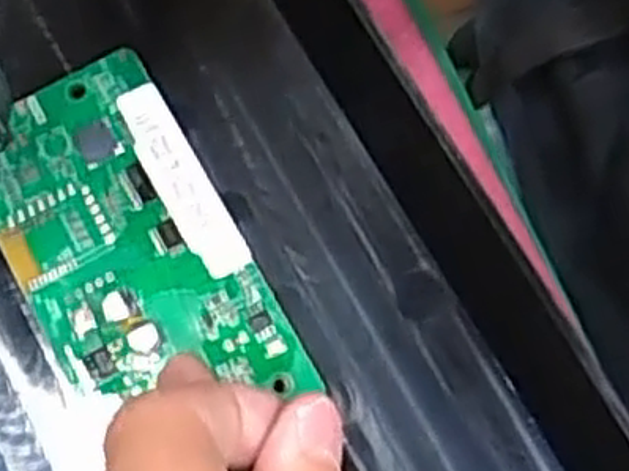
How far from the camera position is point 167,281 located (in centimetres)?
24.0

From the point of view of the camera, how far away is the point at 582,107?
16.67 inches

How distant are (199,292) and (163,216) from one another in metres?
0.02

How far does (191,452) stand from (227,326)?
7.2 centimetres

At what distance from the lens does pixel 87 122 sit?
9.78 inches

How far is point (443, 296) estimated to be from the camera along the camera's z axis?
251 millimetres

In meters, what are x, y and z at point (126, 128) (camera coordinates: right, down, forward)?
(-0.044, -0.025, 0.248)

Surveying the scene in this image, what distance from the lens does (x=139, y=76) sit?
9.88 inches

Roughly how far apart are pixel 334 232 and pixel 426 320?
30 mm

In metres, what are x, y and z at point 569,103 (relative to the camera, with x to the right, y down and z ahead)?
(0.103, -0.053, 0.428)

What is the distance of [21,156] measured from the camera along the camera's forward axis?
0.810 ft

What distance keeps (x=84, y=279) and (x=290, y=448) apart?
70 millimetres

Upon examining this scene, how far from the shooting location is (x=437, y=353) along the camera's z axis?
249mm

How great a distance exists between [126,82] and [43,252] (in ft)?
0.14

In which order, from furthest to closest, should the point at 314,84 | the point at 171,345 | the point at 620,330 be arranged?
the point at 620,330
the point at 314,84
the point at 171,345

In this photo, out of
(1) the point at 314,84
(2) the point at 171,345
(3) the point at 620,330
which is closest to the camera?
(2) the point at 171,345

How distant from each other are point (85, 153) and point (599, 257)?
0.813ft

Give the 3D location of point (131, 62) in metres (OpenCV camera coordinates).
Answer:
(-0.044, -0.041, 0.252)

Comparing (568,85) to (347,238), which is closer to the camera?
(347,238)

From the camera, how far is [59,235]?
0.24 metres

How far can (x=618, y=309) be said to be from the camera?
1.378 ft

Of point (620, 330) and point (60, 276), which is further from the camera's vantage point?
point (620, 330)
